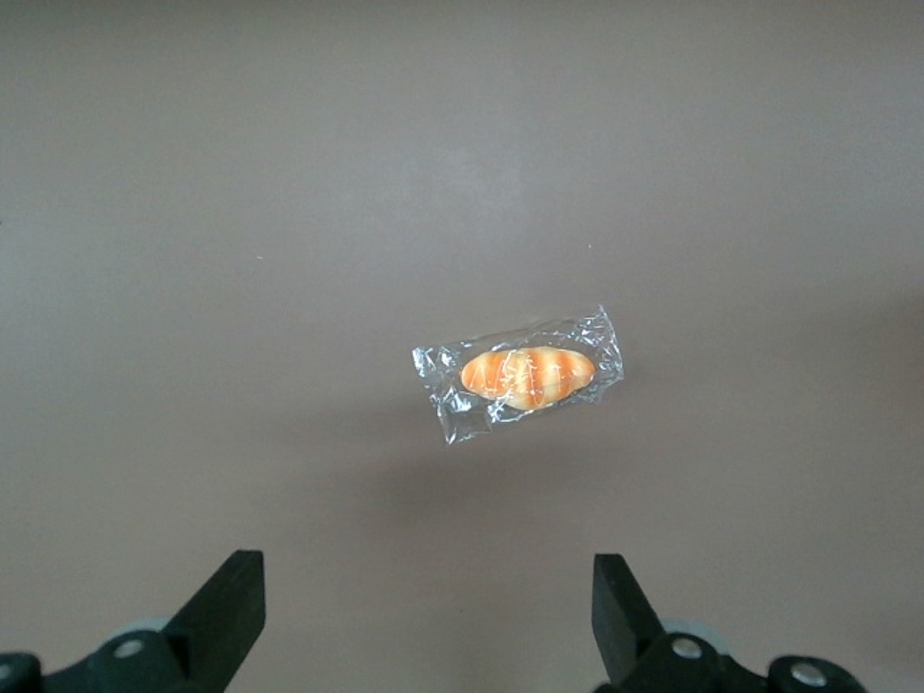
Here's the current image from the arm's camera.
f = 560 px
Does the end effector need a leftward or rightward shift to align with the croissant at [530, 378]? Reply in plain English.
My answer: right.

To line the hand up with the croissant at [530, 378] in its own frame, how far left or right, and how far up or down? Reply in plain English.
You'd move 7.8 cm to the right and 3.6 cm down.

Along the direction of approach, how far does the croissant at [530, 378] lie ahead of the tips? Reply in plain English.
That'd be 38.7 cm.

